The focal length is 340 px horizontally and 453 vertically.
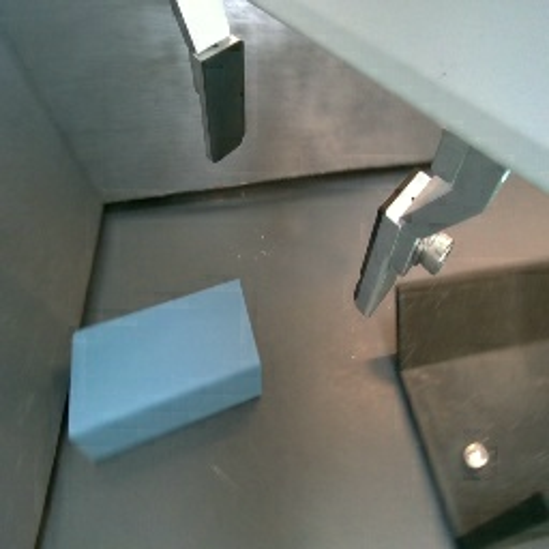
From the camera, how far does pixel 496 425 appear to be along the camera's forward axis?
19.2cm

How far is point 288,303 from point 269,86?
14.6 cm

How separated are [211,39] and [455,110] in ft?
0.390

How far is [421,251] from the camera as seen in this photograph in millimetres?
112

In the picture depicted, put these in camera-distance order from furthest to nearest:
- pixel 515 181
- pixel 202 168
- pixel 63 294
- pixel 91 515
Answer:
pixel 515 181 > pixel 202 168 > pixel 63 294 > pixel 91 515

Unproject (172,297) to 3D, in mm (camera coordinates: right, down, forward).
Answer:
(-69, 11, 245)

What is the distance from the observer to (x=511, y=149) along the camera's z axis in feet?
0.187

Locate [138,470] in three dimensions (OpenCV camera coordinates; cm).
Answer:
(-7.2, 8.1, 18.6)

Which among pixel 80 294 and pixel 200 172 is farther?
pixel 200 172

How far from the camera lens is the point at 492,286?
20.9 centimetres

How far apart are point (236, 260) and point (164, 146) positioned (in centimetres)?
9.9

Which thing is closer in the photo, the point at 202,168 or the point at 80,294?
the point at 80,294

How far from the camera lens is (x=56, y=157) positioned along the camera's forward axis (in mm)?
259

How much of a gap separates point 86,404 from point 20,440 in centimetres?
3.8

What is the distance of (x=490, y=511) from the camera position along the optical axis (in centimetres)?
17.0

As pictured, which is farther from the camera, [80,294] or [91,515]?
[80,294]

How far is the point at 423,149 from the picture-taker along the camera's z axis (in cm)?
30.9

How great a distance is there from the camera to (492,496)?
0.570 ft

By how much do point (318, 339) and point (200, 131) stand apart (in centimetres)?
16.6

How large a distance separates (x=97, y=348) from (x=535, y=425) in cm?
25.2

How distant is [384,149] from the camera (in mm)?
304

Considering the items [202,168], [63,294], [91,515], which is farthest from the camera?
[202,168]

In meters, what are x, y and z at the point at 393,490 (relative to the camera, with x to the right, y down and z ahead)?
(0.068, 0.087, 0.182)
